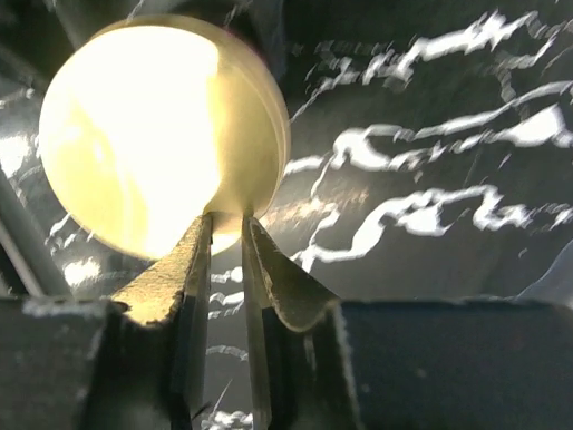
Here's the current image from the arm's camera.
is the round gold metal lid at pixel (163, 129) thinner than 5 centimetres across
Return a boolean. False
